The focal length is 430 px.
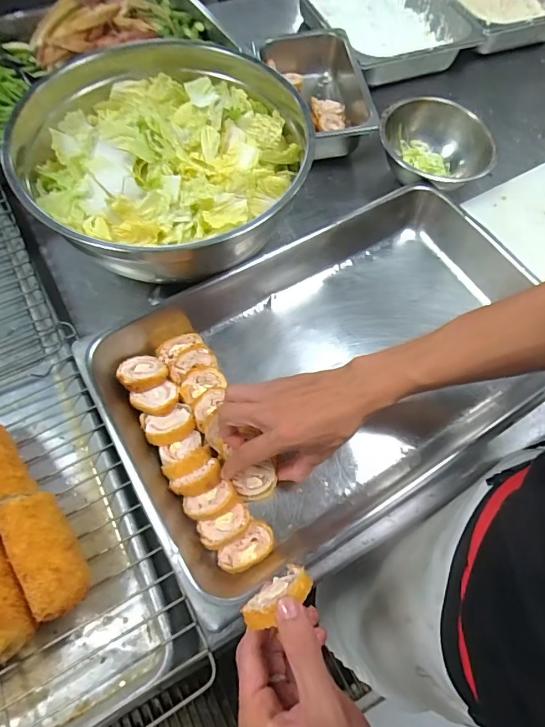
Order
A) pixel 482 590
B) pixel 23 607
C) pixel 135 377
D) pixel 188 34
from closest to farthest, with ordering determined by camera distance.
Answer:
pixel 482 590
pixel 23 607
pixel 135 377
pixel 188 34

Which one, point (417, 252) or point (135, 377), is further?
point (417, 252)

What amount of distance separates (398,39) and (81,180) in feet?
2.528

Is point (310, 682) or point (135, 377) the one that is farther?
point (135, 377)

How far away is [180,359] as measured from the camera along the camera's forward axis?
0.505 metres

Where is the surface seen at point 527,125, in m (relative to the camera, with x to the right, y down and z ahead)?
(0.460, -0.429, 0.772)

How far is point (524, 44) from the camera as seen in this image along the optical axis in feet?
2.854

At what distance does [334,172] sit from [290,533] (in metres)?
0.551

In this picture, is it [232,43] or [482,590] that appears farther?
[232,43]

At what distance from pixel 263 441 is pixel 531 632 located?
231mm

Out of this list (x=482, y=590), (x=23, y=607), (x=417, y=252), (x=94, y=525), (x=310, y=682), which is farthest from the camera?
(x=417, y=252)

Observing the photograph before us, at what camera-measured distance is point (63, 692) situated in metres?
0.378

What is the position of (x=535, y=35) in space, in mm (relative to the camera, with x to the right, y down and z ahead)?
(523, -654, 853)

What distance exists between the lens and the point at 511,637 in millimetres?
259

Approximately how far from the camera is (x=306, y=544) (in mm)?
436

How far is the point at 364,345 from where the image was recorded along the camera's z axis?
55.6 centimetres

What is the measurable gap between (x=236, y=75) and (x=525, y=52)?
677mm

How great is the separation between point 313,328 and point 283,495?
21.4 centimetres

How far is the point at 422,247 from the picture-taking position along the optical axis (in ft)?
2.035

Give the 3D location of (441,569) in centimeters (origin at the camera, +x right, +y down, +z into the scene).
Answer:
(15.7, 19.2, 40.0)

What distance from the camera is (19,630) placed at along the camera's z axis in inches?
13.95

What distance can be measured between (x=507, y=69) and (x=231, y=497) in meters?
0.983

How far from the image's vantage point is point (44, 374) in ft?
1.634
